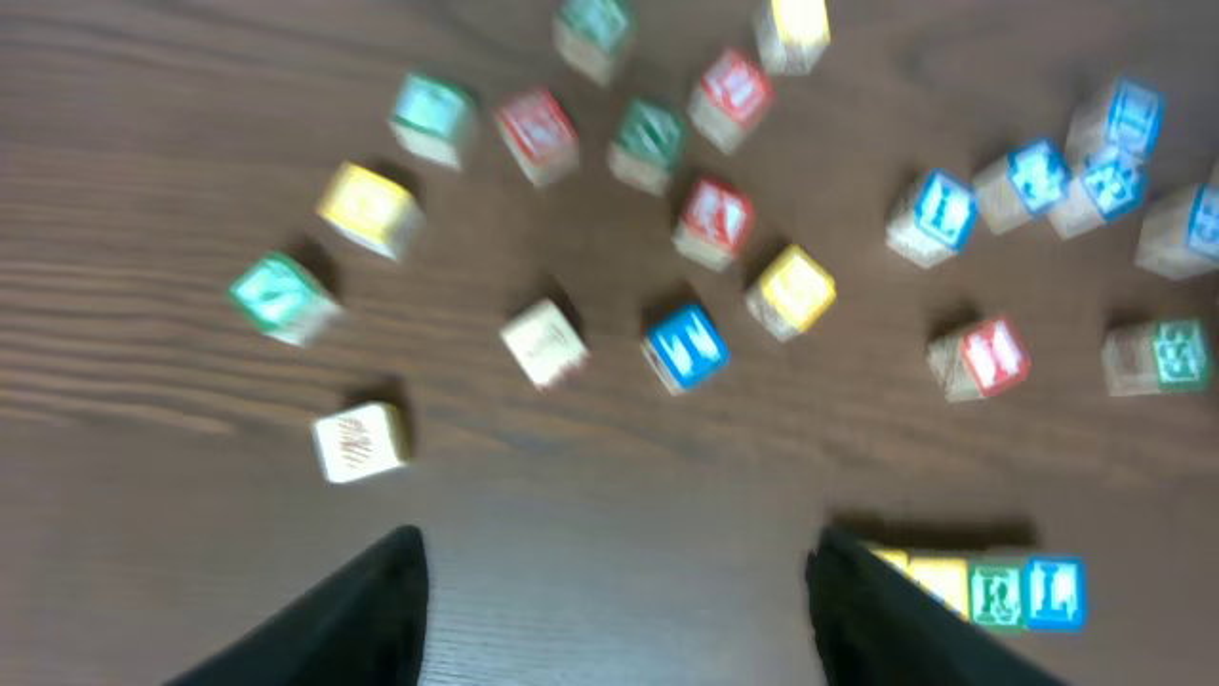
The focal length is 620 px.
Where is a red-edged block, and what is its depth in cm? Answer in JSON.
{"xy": [993, 351], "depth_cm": 31.9}
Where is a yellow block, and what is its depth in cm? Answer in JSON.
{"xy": [797, 284], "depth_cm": 31.5}
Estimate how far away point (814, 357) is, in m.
0.341
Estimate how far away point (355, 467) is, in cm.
28.1
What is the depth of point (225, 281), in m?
0.320
